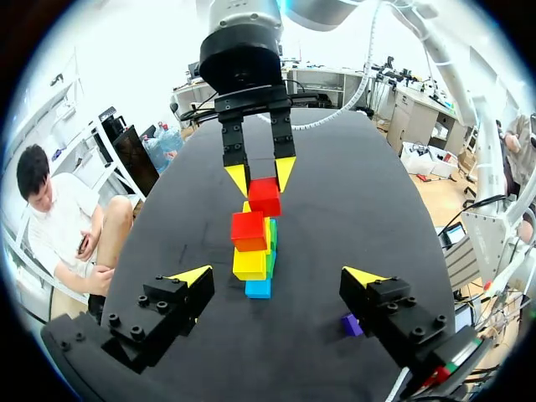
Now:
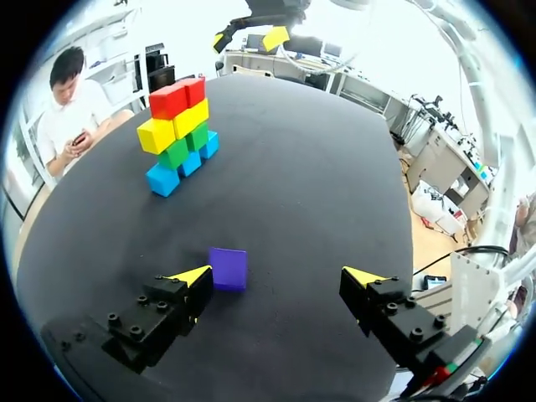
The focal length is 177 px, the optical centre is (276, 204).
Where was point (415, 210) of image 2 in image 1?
[409, 171]
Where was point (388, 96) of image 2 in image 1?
[342, 75]
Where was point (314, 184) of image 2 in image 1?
[365, 228]
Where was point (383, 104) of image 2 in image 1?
[340, 83]
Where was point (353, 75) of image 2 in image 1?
[303, 68]
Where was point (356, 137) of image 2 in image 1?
[363, 156]
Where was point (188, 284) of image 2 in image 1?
on the gripper
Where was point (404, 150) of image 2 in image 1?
[376, 118]
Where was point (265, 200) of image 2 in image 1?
[345, 260]
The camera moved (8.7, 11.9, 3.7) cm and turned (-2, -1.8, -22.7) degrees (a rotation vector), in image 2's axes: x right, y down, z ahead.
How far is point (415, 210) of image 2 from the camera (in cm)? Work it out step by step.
In image 1: (409, 171)
Lens distortion: too large to triangulate
Depth by eye ≈ 137.2 cm
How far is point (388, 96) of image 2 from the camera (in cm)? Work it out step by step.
In image 1: (342, 75)
Lens distortion: too large to triangulate
Depth by eye ≈ 187.6 cm
